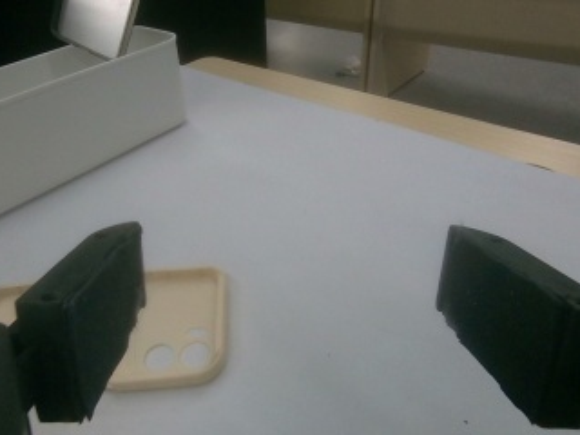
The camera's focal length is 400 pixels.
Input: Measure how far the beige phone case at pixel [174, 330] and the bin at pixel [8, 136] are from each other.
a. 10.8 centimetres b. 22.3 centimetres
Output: b
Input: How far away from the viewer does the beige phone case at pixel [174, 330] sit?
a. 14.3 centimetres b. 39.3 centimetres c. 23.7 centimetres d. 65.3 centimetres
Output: c
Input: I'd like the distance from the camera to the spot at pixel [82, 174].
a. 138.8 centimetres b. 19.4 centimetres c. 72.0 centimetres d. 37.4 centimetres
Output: d
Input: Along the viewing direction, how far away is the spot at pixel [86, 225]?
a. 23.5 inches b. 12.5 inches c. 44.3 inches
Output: b
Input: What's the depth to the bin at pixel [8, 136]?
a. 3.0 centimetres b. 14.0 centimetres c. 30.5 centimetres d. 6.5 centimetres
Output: c
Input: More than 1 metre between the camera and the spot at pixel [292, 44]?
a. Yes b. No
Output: a
